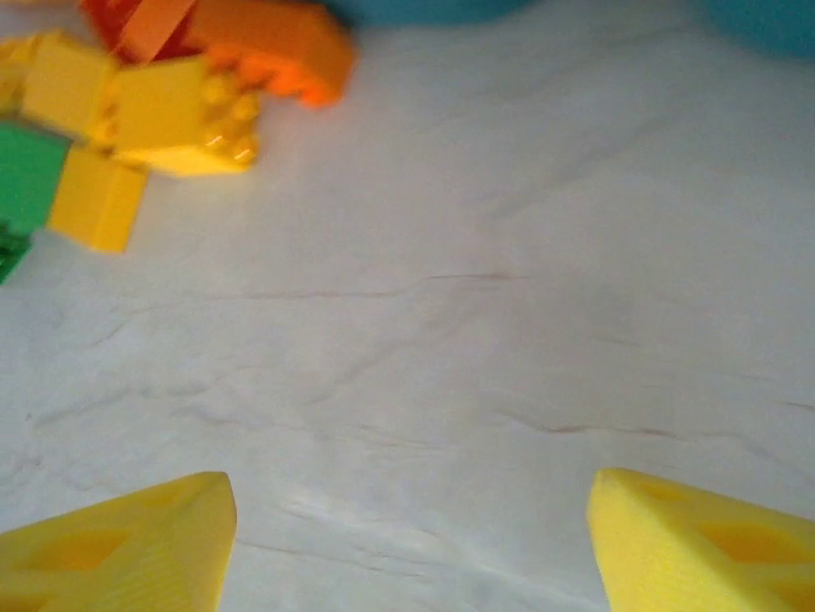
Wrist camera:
[request] To close the gap between the stray orange brick seen at 287,47 and the green brick seen at 32,153 by moving only the stray orange brick seen at 287,47, which way should the arm slide it in the image, left or right?
[reply] left
[request] Which direction, right or left, should a viewer glance to move from the green brick seen at 32,153 over to the square yellow brick seen at 187,117 in this picture?
[reply] right
[request] Scanning upward from the bottom edge of the image, which of the stray orange brick seen at 287,47 or the green brick seen at 32,153 do you hit first?
[reply] the green brick
[request] Reading the picture as a north-up map, is the green brick seen at 32,153 further north than the stray orange brick seen at 287,47?
[reply] no
